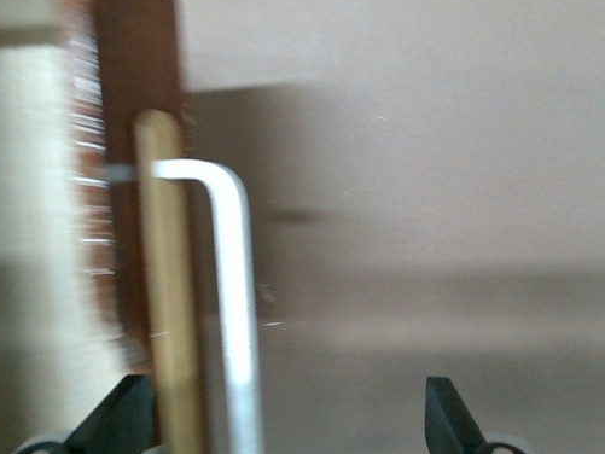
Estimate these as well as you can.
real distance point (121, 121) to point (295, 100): 17.1 cm
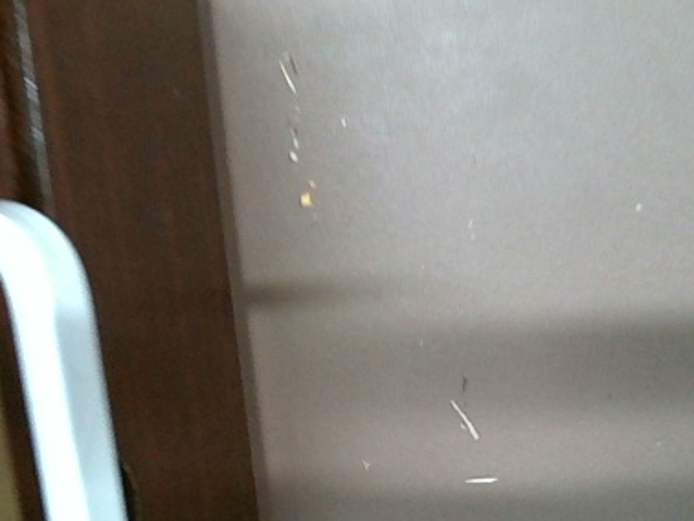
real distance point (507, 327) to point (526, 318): 0.7 cm
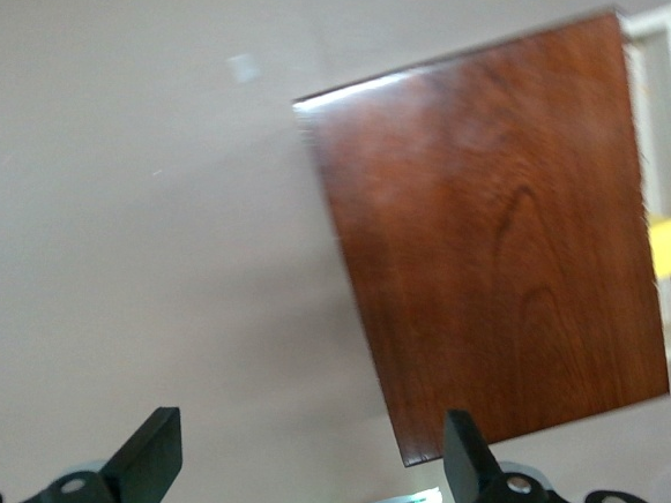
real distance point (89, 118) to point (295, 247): 29.5 cm
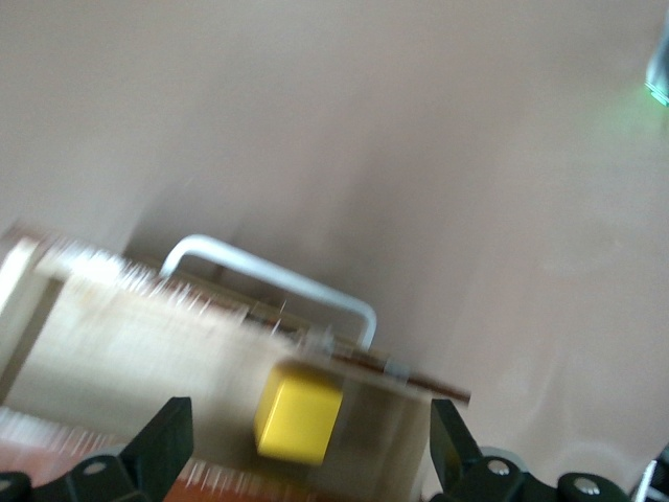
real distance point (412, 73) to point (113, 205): 38.1 cm
